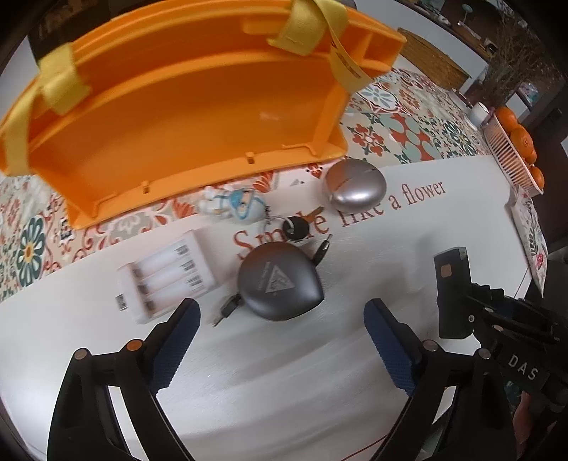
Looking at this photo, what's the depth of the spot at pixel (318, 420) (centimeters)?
The camera sees the spot at pixel (318, 420) at a depth of 13.2 cm.
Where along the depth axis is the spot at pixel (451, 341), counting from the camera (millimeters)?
The distance from the camera to the spot at pixel (451, 341) is 166 mm.
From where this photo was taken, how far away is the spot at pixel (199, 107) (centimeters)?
From where the picture was taken, the spot at pixel (199, 107) is about 11.2 cm away.
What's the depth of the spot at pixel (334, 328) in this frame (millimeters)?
The range from the camera to the spot at pixel (334, 328) is 159 mm.
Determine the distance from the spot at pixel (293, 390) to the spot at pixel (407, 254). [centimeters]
The estimated distance from the spot at pixel (407, 254) to the spot at pixel (293, 390) is 16.1 cm.
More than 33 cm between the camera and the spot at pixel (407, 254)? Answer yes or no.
no
